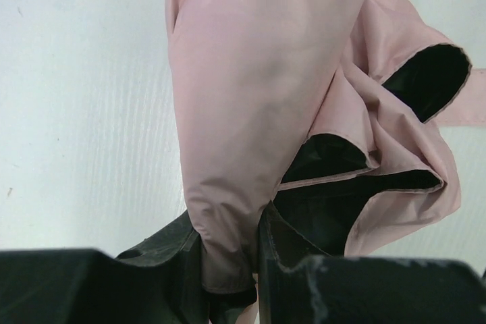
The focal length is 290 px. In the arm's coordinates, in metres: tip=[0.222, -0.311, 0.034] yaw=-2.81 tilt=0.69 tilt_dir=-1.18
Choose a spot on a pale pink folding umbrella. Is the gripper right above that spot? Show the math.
Pale pink folding umbrella: pixel (248, 121)
Going straight down, the gripper lands at: (242, 184)
Error right in the image ≈ 0.008 m
Error up in the image ≈ 0.041 m
Image right, in the arm's axes = (cos(yaw), sin(yaw)) = (cos(-2.81), sin(-2.81)) = (-0.946, -0.326)
Image up, in the arm's axes = (-sin(yaw), cos(yaw)) = (0.326, -0.946)
Move = error right * image right + error up * image up = 0.008 * (-0.946, -0.326) + 0.041 * (0.326, -0.946) = (0.006, -0.041) m
Goal = tip + move = (0.222, -0.311) + (0.006, -0.041) = (0.228, -0.352) m
Length of the move = sqrt(0.006^2 + (-0.041)^2) = 0.041 m
Lined up (within 0.02 m)? 0.041 >= 0.02, so no
